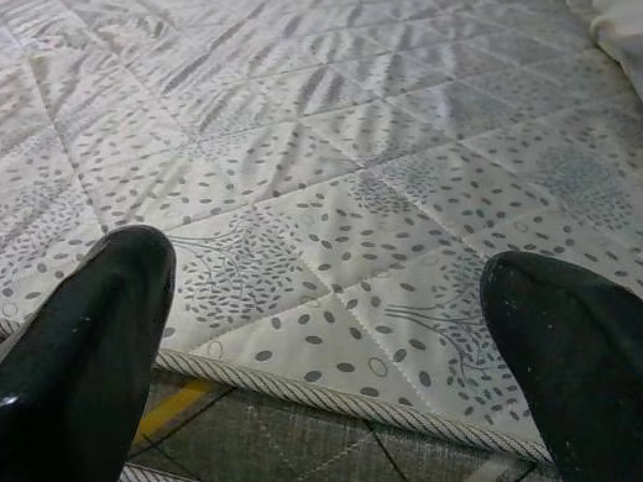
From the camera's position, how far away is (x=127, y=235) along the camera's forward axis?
0.094m

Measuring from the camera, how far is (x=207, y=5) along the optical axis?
730 millimetres

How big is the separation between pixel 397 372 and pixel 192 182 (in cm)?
21.3

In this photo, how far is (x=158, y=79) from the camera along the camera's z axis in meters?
0.522

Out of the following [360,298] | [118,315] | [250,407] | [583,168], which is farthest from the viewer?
[583,168]

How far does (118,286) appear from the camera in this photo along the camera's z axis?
7.5cm

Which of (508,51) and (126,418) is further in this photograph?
(508,51)

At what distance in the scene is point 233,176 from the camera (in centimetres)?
38.2

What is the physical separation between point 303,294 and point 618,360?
0.756ft

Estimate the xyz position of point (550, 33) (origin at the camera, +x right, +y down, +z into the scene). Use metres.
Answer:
(0.303, -0.274, 0.668)

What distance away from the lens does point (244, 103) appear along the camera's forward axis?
0.480 m

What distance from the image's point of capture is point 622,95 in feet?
1.735

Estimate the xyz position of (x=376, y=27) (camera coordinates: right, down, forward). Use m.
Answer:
(0.072, -0.283, 0.662)

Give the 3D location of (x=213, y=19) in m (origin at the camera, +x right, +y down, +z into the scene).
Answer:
(-0.150, -0.306, 0.678)

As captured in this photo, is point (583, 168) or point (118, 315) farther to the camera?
point (583, 168)

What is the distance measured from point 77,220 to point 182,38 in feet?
1.208

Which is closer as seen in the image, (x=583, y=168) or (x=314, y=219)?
(x=314, y=219)

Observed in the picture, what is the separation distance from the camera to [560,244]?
33.7 cm

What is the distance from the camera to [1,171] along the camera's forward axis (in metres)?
0.383

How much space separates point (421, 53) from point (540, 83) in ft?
0.456

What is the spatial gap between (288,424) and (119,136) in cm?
30.3

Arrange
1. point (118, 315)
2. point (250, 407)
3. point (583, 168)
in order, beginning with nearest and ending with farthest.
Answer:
point (118, 315), point (250, 407), point (583, 168)
